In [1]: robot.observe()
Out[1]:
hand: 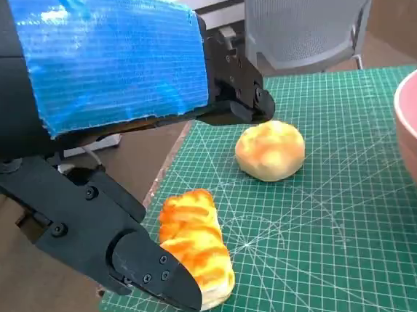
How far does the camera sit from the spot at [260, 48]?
103.7 cm.
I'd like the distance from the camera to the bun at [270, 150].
30.6 cm.
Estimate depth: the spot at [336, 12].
94.8 cm.
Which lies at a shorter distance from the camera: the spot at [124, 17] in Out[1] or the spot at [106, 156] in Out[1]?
The spot at [124, 17] in Out[1].
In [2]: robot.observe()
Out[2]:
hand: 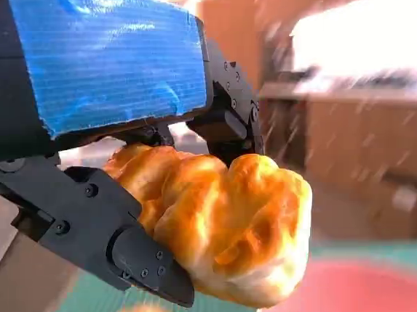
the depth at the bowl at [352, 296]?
29.5 cm.
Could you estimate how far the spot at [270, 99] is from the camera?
308.6 cm.
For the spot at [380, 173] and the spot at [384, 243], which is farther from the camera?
The spot at [380, 173].
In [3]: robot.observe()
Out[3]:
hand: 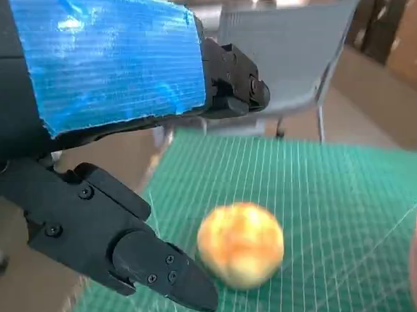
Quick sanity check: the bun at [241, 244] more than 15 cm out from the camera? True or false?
True.
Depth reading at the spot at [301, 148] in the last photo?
41.8 cm.
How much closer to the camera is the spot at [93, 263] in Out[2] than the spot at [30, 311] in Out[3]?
87.4 cm.
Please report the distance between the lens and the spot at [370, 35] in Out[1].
207.3 cm.
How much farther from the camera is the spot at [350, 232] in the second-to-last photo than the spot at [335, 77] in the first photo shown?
128.1 cm.
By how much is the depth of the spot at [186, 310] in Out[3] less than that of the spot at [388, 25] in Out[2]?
177.4 cm.
